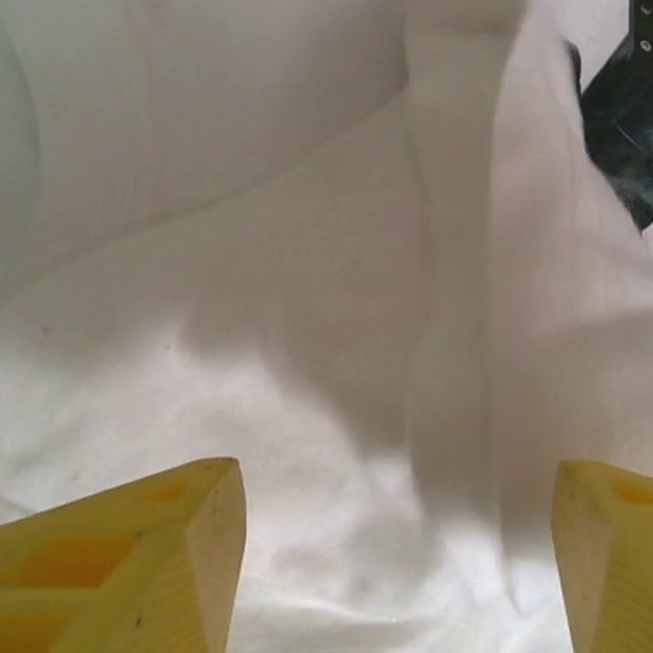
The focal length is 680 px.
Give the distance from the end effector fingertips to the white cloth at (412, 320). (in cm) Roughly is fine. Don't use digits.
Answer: Eight centimetres.
